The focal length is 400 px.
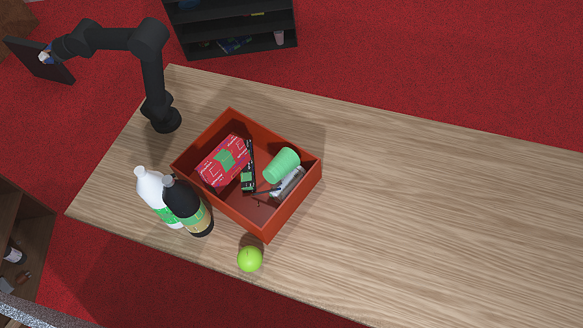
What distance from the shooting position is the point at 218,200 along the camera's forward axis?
1.23 m

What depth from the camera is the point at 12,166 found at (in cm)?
237.8

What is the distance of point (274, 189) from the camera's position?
1.27 m

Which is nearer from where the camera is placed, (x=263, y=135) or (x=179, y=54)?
(x=263, y=135)

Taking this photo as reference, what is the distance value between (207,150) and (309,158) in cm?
38.7

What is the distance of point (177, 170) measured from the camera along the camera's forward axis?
4.256ft

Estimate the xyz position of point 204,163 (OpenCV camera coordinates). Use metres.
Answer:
(-0.280, -0.003, 1.280)

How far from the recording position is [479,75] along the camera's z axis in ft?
7.84

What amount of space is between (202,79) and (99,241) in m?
1.06

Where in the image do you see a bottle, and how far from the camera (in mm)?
[153,194], 1123 mm

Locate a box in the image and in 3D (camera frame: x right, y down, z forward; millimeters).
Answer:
(223, 164), at (-220, 1, 1283)

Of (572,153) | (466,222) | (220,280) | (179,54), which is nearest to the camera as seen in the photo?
(466,222)

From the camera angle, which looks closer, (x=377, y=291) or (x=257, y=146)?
(x=377, y=291)

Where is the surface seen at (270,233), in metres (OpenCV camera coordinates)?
(-0.065, 0.214, 1.227)

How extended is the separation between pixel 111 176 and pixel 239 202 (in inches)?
19.85

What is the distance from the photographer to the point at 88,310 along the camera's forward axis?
188.3 cm

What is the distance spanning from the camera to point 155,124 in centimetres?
152.0

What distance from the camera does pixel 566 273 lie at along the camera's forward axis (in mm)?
1129

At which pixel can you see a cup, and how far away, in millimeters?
(281, 165), 1244 millimeters

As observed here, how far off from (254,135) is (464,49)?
1730 millimetres
